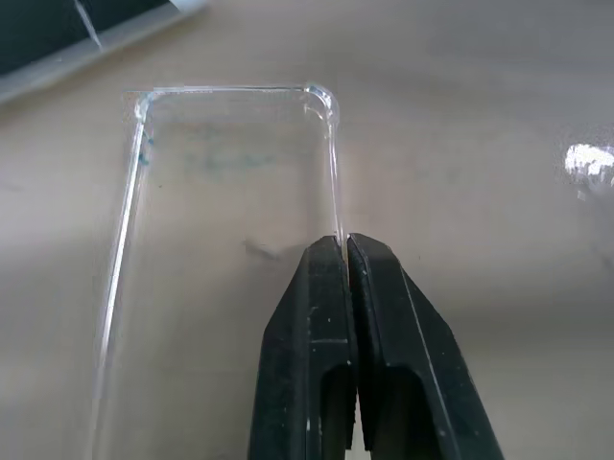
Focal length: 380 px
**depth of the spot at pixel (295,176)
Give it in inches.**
I'd say 4.6 inches.

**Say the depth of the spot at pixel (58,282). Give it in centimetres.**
Depth: 9.4 centimetres.

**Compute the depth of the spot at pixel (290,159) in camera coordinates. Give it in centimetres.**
About 11.9 centimetres.

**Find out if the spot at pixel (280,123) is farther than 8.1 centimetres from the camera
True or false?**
True

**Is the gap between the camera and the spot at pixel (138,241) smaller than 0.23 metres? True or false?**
True

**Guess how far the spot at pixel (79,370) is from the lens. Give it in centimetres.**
Around 8.7 centimetres.

